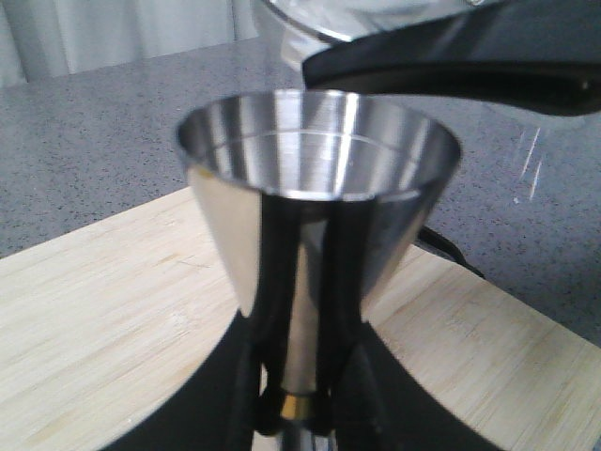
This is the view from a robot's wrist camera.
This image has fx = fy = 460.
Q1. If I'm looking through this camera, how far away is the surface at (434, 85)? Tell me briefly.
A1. Its depth is about 10.9cm.

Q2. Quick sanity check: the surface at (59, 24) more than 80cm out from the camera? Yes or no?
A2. no

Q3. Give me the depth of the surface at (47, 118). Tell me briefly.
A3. About 46.2cm.

